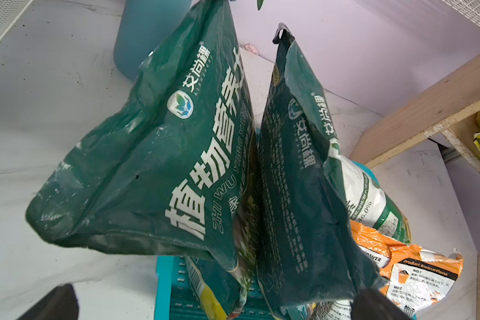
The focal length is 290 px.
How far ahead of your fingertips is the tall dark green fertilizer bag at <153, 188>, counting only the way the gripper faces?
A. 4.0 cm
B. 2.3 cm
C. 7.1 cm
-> C.
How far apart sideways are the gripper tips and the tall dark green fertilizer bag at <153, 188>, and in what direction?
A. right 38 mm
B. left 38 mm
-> B.
